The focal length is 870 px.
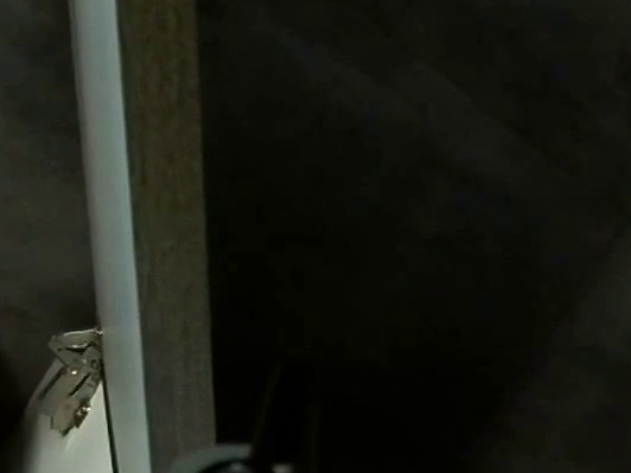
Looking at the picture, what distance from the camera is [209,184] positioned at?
1071mm

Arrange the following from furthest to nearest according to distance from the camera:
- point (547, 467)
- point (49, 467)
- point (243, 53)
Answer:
point (547, 467), point (243, 53), point (49, 467)

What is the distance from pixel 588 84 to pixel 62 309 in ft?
2.381

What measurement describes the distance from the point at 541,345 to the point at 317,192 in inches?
16.17

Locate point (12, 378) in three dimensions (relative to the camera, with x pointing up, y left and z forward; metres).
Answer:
(-0.176, 0.368, 1.088)

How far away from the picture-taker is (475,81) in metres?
1.099

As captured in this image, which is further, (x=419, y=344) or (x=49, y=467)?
(x=419, y=344)

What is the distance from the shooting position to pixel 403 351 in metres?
1.189

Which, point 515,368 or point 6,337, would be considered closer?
point 6,337

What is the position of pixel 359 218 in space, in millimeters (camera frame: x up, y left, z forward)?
(22, -59, 1122)

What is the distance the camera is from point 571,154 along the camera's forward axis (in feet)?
3.790

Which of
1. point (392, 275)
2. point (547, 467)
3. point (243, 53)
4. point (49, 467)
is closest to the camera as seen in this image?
point (49, 467)

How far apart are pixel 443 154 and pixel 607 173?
24.4 cm

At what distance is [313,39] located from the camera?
104.7cm

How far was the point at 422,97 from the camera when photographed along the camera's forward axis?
109.2cm

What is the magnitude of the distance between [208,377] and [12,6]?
82.2cm

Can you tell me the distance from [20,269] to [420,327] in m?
0.513

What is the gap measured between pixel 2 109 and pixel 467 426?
74.4 cm

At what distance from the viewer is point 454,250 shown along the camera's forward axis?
1.161 meters

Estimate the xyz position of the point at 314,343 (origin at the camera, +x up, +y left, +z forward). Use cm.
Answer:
(-14.3, 0.0, 115.8)

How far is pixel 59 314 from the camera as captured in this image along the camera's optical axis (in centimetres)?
108.2

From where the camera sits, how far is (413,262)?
1.154 metres

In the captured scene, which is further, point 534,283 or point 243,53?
point 534,283
